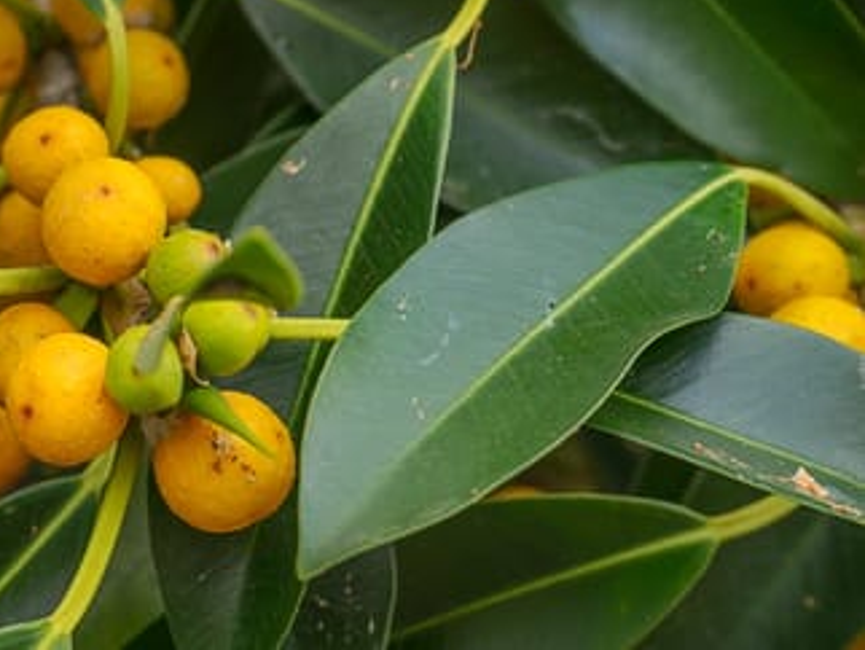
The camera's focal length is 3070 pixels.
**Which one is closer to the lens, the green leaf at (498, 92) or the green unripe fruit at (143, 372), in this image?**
green unripe fruit

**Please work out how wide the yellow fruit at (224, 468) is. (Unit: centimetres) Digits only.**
1.6

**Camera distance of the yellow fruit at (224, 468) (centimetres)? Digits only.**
34.7

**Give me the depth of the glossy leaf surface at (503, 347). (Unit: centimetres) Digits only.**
34.9

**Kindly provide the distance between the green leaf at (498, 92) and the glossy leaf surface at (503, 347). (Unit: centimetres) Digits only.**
9.2

